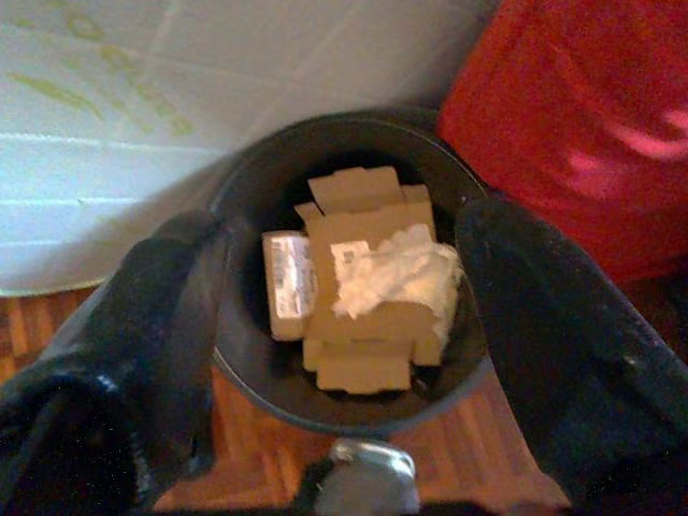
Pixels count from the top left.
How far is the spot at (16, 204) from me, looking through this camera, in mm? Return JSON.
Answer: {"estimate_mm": 379}
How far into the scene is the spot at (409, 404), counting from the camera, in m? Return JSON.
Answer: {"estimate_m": 0.397}
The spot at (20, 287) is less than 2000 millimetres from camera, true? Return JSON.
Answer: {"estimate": true}
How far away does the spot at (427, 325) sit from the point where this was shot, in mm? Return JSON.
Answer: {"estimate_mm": 462}
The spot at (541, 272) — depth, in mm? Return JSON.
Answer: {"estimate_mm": 68}
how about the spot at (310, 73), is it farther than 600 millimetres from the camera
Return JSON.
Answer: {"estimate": false}
